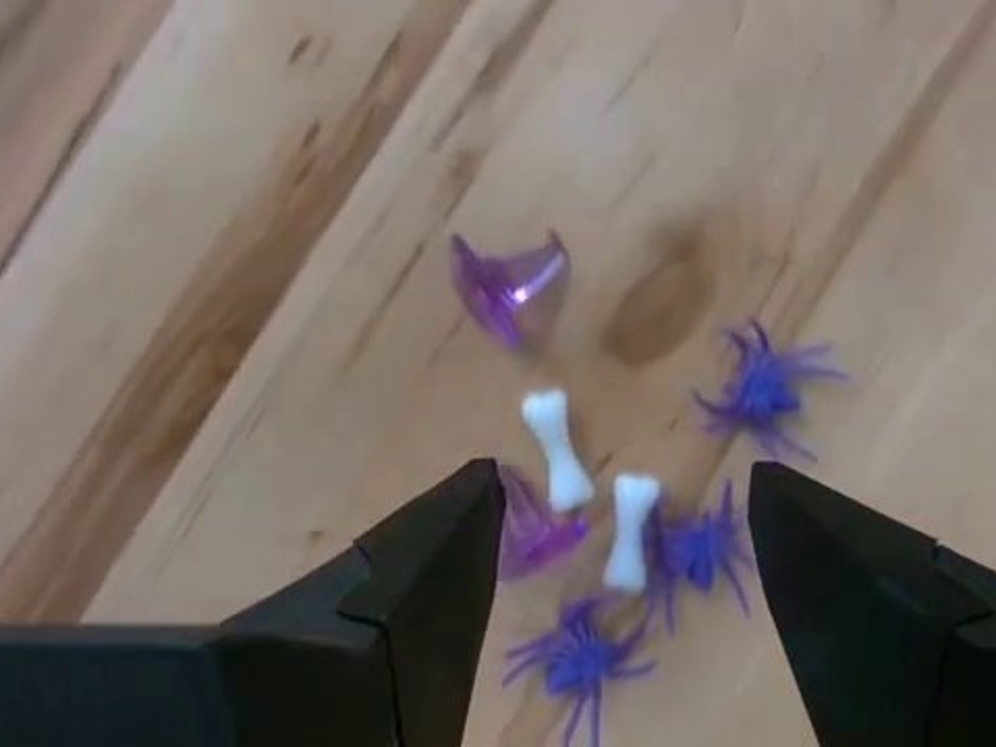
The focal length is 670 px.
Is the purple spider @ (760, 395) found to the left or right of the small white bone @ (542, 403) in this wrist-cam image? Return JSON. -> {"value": "right"}
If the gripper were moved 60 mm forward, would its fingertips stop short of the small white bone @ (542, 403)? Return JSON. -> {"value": false}
